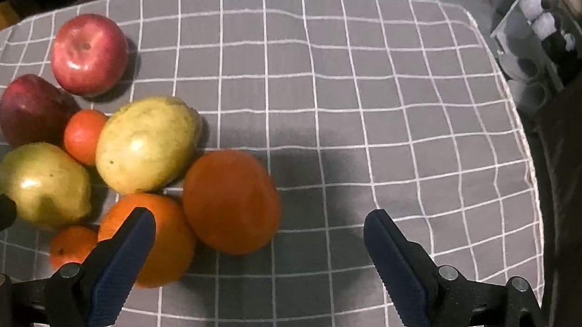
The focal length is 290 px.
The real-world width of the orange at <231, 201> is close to 5.4 cm.
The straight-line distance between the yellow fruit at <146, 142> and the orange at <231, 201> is 6.3 cm.
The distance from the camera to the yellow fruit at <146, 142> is 16.4 cm.
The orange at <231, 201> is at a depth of 15.2 cm.
